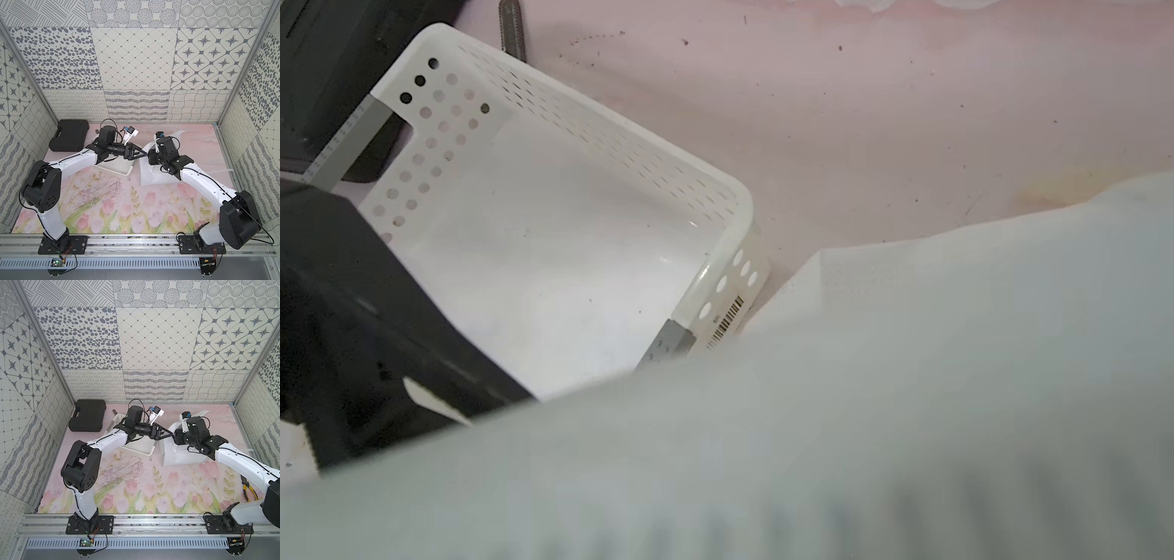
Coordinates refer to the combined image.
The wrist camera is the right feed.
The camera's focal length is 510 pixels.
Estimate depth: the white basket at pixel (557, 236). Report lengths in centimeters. About 36.2 cm
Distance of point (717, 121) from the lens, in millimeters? About 353 mm
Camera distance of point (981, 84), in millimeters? About 299 mm
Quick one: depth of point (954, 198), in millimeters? About 282 mm
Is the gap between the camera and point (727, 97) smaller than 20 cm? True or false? False
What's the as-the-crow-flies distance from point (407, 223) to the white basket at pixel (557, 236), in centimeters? About 12.8 cm
